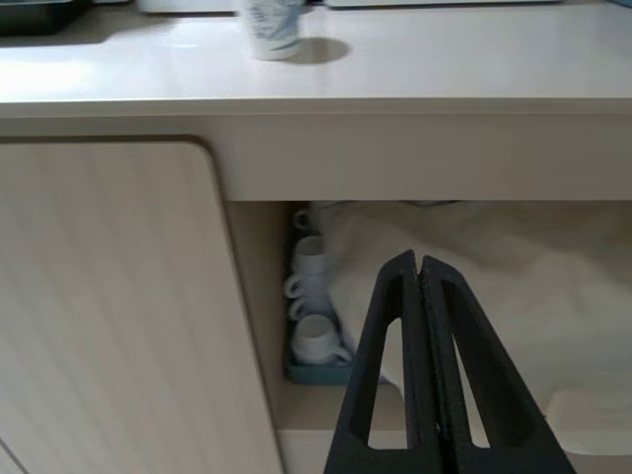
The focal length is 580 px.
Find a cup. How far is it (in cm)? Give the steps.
Position in the image: (318, 350)
Endpoints: (321, 316), (321, 365)
Apparent size = 365 - 316 = 49 px
Real size ≈ 7.2 cm
Depth = focal length · real size / apparent size = 580 · 7.2 / 49 = 85.2 cm
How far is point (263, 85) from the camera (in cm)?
49.9
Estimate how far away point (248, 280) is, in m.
0.640
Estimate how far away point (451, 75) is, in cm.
51.0
